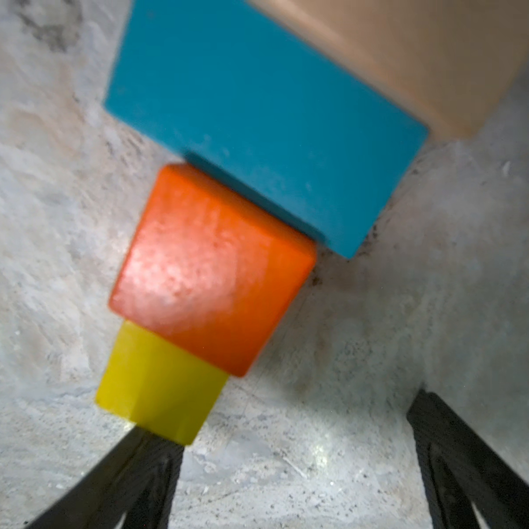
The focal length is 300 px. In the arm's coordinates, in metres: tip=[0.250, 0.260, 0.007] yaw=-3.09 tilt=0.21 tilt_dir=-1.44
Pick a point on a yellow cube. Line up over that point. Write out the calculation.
Yellow cube: at (157, 384)
Spot straight below the gripper: (296, 421)
Gap right in the picture ≈ -0.034 m
Gap up in the picture ≈ 0.029 m
Picture right, in the arm's axes = (cos(yaw), sin(yaw)) = (cos(-3.09), sin(-3.09)) = (-0.999, -0.052)
Picture up, in the arm's axes = (-sin(yaw), cos(yaw)) = (0.052, -0.999)
Move = gap right × picture right + gap up × picture up = -0.034 × (-0.999, -0.052) + 0.029 × (0.052, -0.999) = (0.035, -0.027) m
Goal = tip + move = (0.250, 0.260) + (0.035, -0.027) = (0.285, 0.233) m
Length of the move = √(0.035² + (-0.027)²) = 0.044 m
Already lined up (within 0.02 m)? 0.044 ≥ 0.02, so no
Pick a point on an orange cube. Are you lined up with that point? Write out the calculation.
Orange cube: at (207, 270)
Spot straight below the gripper: (296, 421)
Gap right in the picture ≈ -0.017 m
Gap up in the picture ≈ 0.057 m
Picture right, in the arm's axes = (cos(yaw), sin(yaw)) = (cos(-3.09), sin(-3.09)) = (-0.999, -0.052)
Picture up, in the arm's axes = (-sin(yaw), cos(yaw)) = (0.052, -0.999)
Move = gap right × picture right + gap up × picture up = -0.017 × (-0.999, -0.052) + 0.057 × (0.052, -0.999) = (0.020, -0.056) m
Goal = tip + move = (0.250, 0.260) + (0.020, -0.056) = (0.270, 0.204) m
Length of the move = √(0.020² + (-0.056)²) = 0.059 m
Lined up (within 0.02 m)? 0.059 ≥ 0.02, so no
